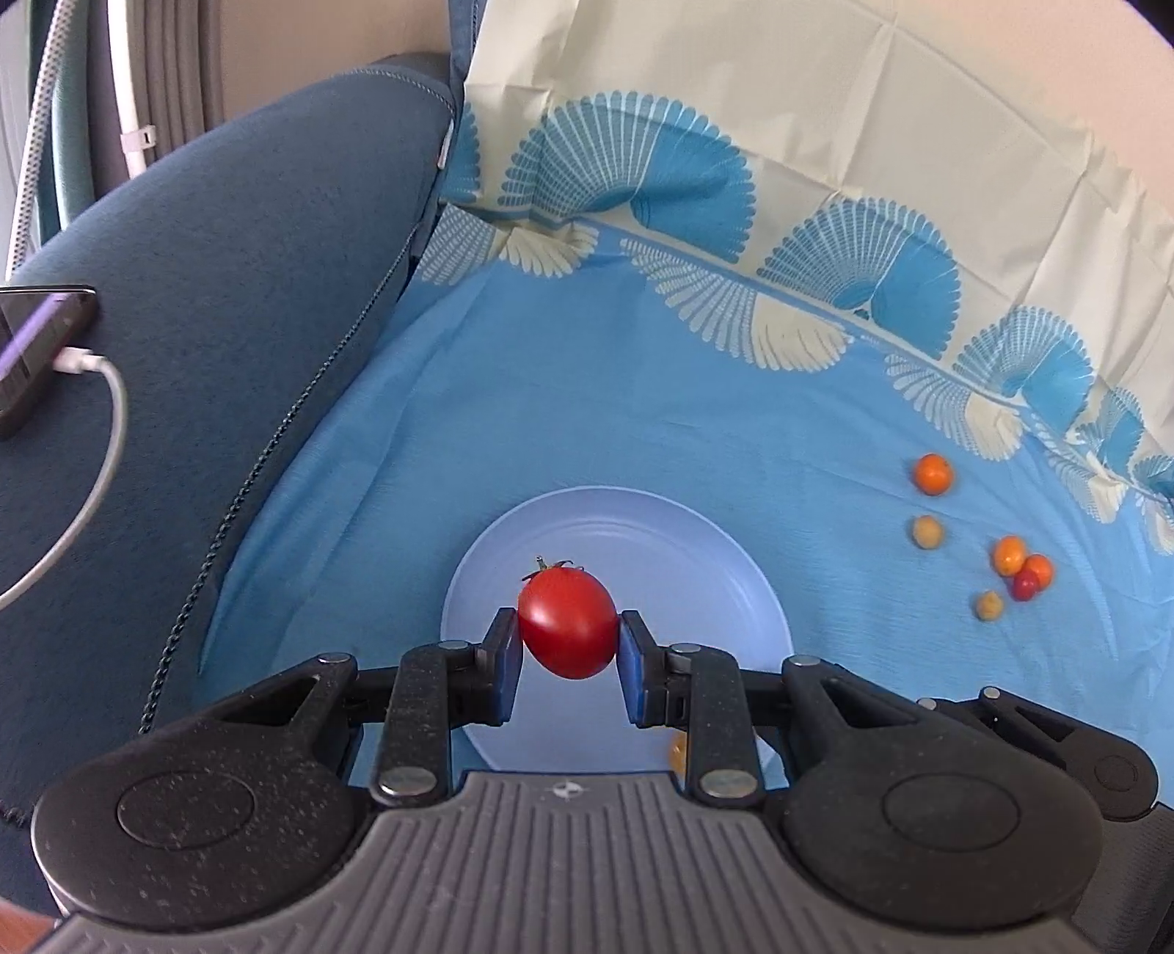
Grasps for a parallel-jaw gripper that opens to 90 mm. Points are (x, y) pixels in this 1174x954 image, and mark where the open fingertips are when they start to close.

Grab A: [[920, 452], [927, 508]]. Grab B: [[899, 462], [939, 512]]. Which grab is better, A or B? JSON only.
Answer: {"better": "A", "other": "slips"}

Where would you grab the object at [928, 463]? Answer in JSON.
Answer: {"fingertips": [[907, 455], [947, 503]]}

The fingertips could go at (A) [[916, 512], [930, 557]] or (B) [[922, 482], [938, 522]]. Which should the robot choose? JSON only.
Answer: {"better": "A", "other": "misses"}

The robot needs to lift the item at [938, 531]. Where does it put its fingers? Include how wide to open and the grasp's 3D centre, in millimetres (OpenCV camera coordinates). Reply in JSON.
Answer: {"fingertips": [[903, 522], [943, 548]], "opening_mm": 49, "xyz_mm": [294, 36, 389]}

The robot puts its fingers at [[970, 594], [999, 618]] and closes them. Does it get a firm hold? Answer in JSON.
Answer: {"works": true}

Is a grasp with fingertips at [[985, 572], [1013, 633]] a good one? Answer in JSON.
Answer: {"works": false, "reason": "misses"}

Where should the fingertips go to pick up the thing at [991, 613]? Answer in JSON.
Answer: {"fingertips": [[971, 576], [996, 641]]}

